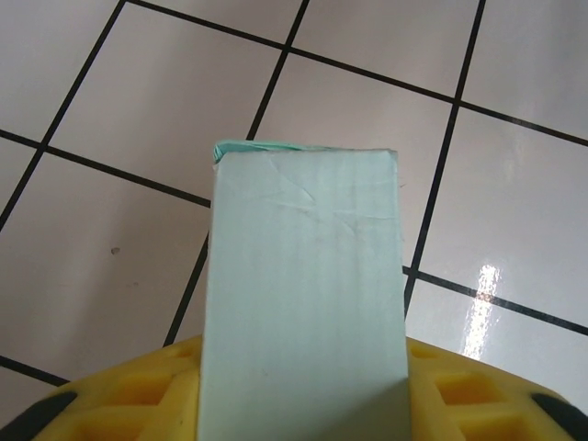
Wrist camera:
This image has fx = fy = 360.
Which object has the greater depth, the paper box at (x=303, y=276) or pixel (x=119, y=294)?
pixel (x=119, y=294)
